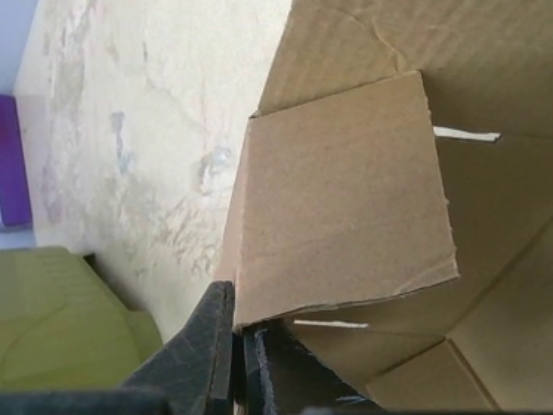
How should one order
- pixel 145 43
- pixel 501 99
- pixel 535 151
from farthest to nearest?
pixel 145 43
pixel 535 151
pixel 501 99

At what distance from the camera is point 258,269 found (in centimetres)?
11.4

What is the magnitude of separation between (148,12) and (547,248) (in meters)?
0.343

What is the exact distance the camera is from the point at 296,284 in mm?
110

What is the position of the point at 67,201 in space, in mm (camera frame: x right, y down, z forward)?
(-236, -7, 644)

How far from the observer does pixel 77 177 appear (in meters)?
0.606

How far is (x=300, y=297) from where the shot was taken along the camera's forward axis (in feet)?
0.357

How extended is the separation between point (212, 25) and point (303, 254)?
0.284m

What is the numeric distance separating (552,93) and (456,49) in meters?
0.032

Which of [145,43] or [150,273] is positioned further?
[150,273]

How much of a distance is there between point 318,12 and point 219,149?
0.867 ft

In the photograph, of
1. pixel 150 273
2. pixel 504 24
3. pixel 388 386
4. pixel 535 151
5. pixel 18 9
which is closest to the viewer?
pixel 504 24

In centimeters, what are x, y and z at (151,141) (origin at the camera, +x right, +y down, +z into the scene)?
(-9.8, -5.2, 45.2)

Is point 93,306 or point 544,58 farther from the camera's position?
point 93,306

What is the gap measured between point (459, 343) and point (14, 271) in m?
0.391

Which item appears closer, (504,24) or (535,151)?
(504,24)

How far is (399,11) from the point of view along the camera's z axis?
0.363 ft

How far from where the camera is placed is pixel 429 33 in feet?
0.380

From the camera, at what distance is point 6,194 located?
771 mm

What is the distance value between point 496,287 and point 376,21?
14.0 cm

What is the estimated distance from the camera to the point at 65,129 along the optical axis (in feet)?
2.052

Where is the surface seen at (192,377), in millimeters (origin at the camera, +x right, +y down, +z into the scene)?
(-12, 25, 85)

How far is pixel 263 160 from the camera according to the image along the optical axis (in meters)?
0.126
